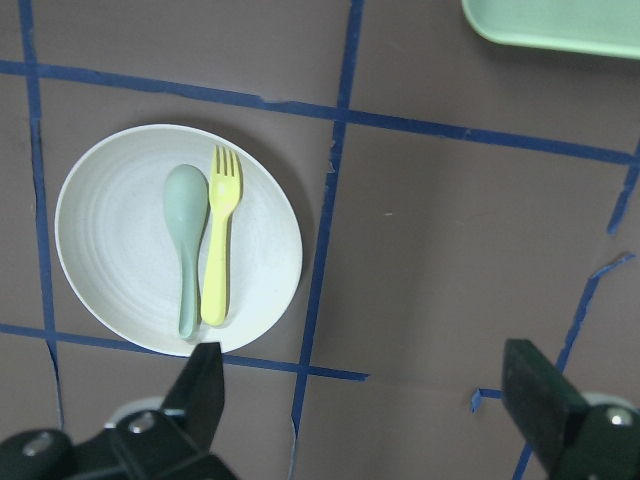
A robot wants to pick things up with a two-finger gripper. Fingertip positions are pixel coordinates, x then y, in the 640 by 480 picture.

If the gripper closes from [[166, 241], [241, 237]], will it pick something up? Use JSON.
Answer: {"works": true}

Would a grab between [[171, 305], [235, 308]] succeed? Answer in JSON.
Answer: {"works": false, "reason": "off_balance"}

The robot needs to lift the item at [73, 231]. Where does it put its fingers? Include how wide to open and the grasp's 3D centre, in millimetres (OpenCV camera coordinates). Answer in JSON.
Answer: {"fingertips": [[152, 218], [244, 261]], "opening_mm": 83, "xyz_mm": [-108, 1, 393]}

